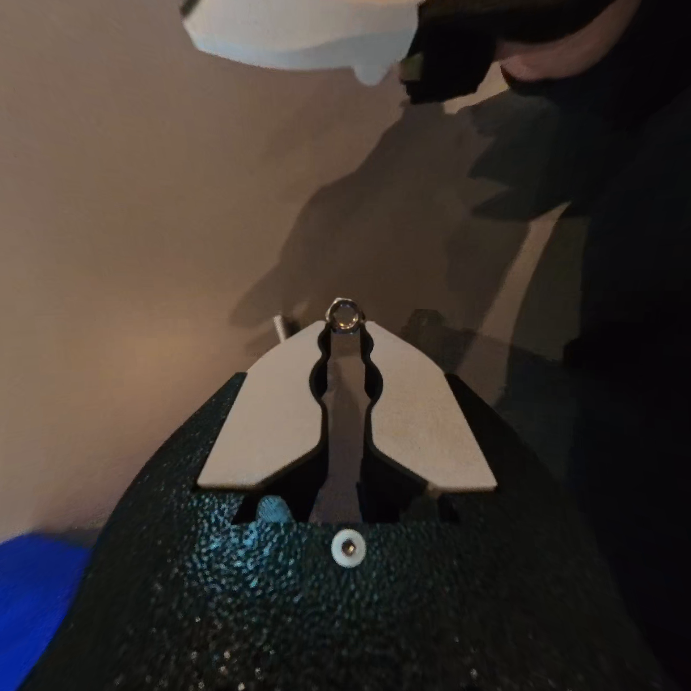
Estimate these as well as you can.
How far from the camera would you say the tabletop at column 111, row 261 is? 21.8 centimetres.
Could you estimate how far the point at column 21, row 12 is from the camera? 22.9 centimetres.
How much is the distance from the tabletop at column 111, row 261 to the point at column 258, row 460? 23.4 centimetres.
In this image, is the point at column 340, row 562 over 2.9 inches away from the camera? No.
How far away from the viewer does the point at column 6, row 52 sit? 23.1 centimetres.
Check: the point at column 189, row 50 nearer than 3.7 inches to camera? No.
